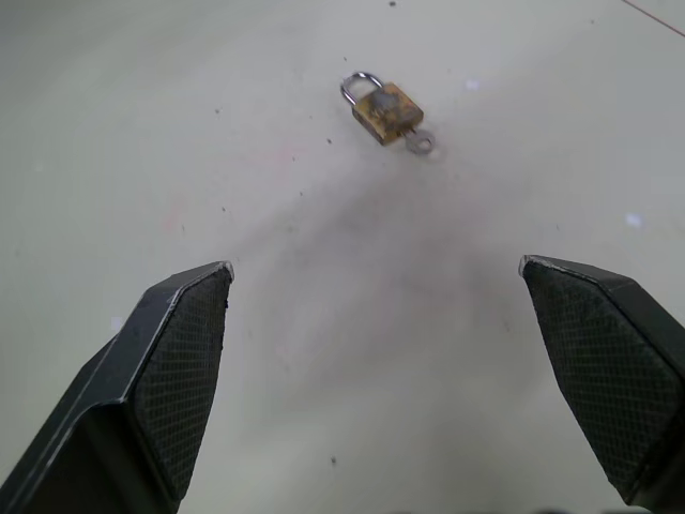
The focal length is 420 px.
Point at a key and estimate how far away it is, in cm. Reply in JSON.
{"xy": [420, 140], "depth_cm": 18.0}
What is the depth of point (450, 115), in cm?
18.3
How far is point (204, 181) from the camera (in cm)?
18.6
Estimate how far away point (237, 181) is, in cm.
18.4
